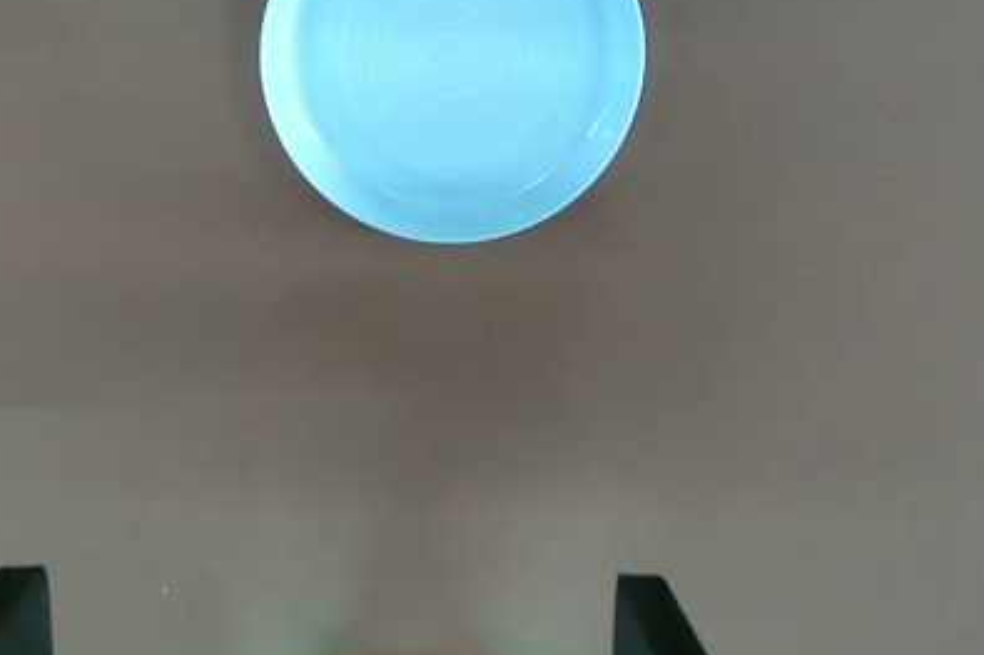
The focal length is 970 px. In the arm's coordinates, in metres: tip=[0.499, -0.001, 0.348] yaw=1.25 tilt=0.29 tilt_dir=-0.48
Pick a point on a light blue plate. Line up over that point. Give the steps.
Light blue plate: at (452, 56)
Going straight down, the gripper lands at: (407, 92)
Offset right in the picture ≈ 0.022 m
Offset up in the picture ≈ 0.019 m
Picture right, in the arm's axes = (cos(yaw), sin(yaw)) = (cos(1.25), sin(1.25)) = (0.315, 0.949)
Picture up, in the arm's axes = (-sin(yaw), cos(yaw)) = (-0.949, 0.315)
Move = offset right × picture right + offset up × picture up = 0.022 × (0.315, 0.949) + 0.019 × (-0.949, 0.315) = (-0.011, 0.027) m
Goal = tip + move = (0.499, -0.001) + (-0.011, 0.027) = (0.488, 0.026) m
Length of the move = √((-0.011)² + 0.027²) = 0.029 m
Lined up before the move (within 0.02 m)? 0.029 ≥ 0.02, so no
